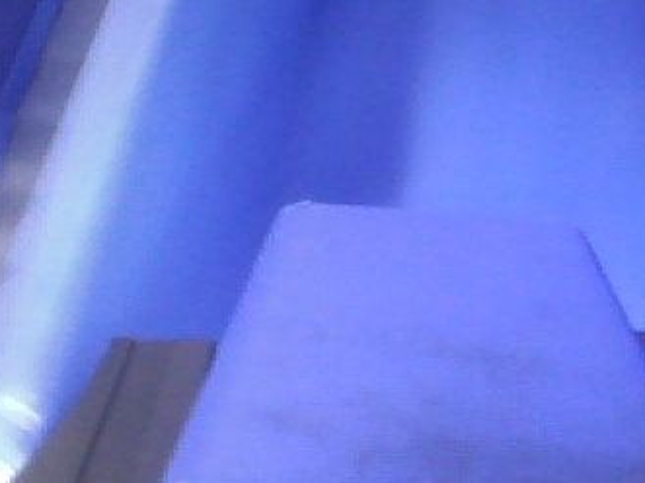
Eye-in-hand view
Give me the range from the camera to point (119, 22). A rough figure will do.
Answer: 279 mm
what depth is point (152, 8) at
A rough figure will do.
Answer: 280 mm
How far into the scene is point (265, 304), counting from the camera? A rough figure will do.
Answer: 92 mm
Depth of point (340, 129) from the viewer? A rough figure will do.
Answer: 449 mm
What's the camera depth reading for point (225, 47)? A rough figure will do.
Answer: 336 mm
